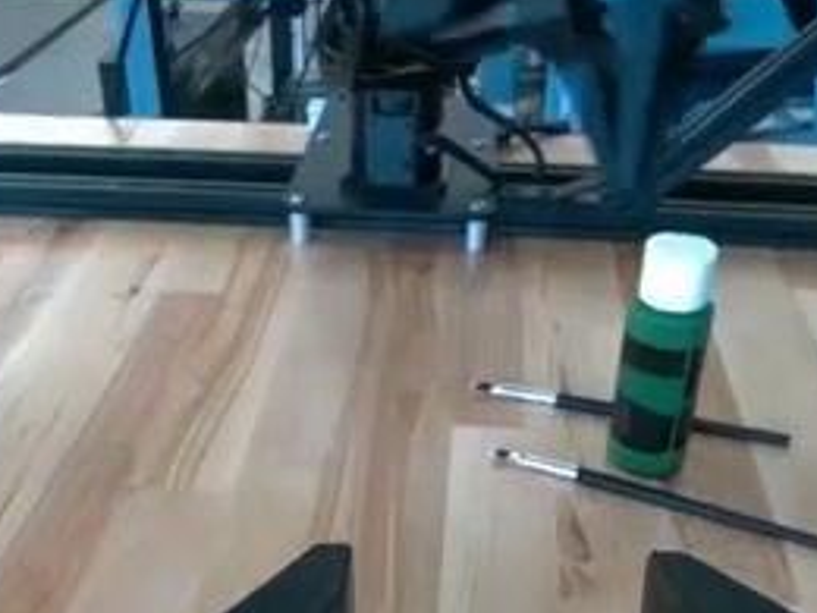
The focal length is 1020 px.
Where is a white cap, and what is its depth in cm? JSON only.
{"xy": [680, 256], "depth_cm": 38.0}
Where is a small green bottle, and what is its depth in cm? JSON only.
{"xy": [667, 334], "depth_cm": 39.0}
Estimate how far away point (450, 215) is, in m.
0.606
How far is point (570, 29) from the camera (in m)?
0.384
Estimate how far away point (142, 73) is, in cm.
162.9
